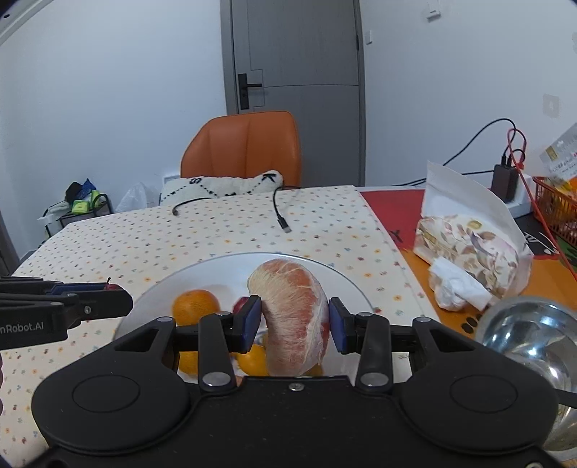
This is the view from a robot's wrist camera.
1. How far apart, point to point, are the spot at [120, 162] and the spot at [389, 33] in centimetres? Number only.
187.8
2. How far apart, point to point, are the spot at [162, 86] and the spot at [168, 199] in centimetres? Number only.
107.4
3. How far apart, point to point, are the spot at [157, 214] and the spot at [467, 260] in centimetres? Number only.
53.5
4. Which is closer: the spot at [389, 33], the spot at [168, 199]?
spot at [168, 199]
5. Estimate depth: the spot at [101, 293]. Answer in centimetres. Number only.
13.6
